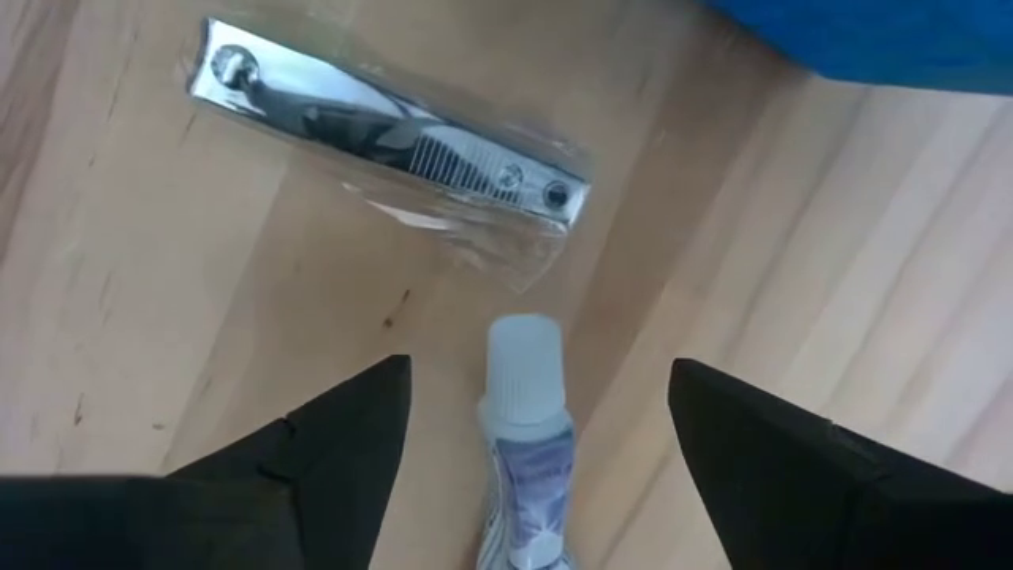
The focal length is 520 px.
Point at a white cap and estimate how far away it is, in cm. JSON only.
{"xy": [526, 390], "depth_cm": 10.5}
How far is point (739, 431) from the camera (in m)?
0.08
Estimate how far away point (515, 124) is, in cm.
11.5
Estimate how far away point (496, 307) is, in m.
0.12
